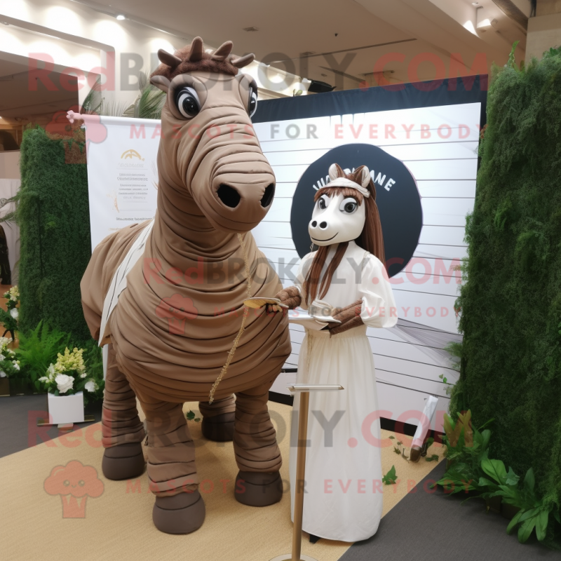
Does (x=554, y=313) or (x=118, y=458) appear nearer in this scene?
(x=554, y=313)

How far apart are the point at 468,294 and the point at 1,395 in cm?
312

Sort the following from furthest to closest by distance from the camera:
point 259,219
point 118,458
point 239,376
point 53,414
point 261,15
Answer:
point 261,15 → point 53,414 → point 118,458 → point 239,376 → point 259,219

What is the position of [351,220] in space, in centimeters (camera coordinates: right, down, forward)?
(26, -22, 213)

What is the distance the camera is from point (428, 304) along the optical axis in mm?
3064

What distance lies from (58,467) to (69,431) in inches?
19.7

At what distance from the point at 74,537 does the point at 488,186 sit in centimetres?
220

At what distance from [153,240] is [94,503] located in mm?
1200

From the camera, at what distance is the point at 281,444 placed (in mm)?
3098

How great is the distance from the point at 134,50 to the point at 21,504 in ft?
15.7

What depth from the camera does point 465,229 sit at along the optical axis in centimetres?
256

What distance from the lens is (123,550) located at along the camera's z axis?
83.5 inches

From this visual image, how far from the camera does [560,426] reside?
219 centimetres

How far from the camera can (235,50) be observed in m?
7.32

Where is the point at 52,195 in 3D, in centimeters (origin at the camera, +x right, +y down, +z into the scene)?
(-157, -59, 396)

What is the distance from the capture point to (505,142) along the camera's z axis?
2.34 m

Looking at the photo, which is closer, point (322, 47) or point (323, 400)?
point (323, 400)

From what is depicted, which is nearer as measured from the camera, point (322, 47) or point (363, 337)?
point (363, 337)

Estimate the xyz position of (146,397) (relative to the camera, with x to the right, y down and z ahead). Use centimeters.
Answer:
(-49, 43, 212)

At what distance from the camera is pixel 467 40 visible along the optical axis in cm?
659

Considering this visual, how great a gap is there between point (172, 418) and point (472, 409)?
136 cm

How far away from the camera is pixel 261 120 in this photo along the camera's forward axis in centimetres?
358

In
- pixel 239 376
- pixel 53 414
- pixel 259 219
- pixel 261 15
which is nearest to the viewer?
pixel 259 219
